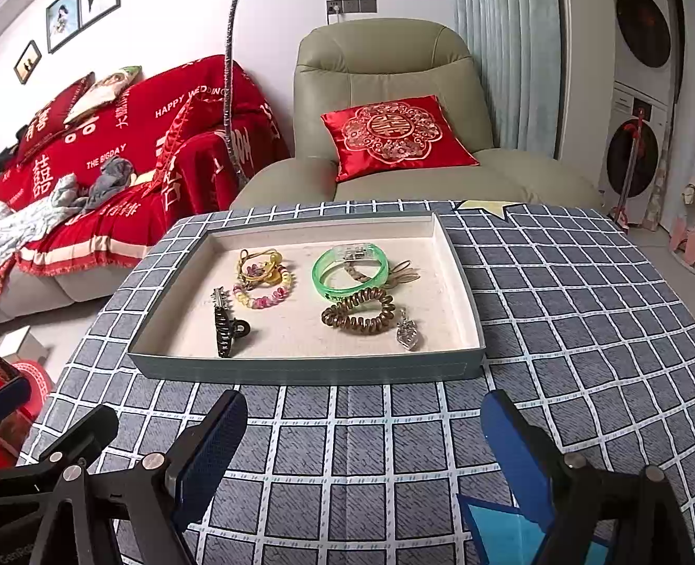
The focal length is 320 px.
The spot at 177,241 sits 18in from the camera.
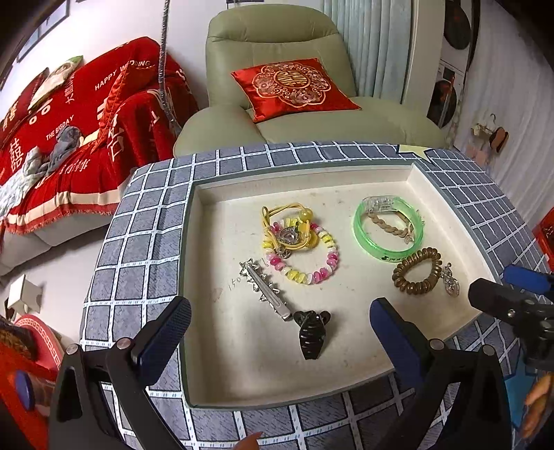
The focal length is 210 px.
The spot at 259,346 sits 6in from the camera.
